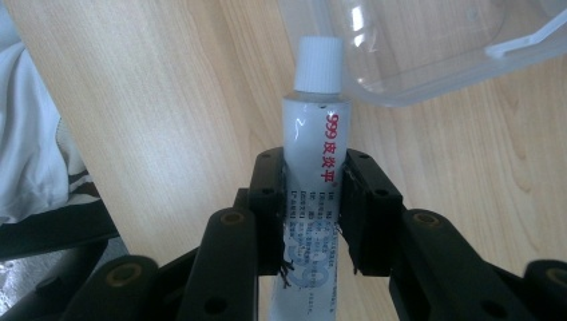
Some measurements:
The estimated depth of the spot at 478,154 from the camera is 0.26 meters.
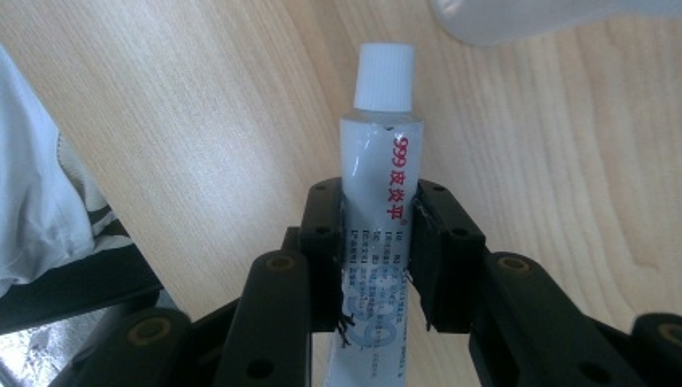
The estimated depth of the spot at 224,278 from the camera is 0.18 meters.
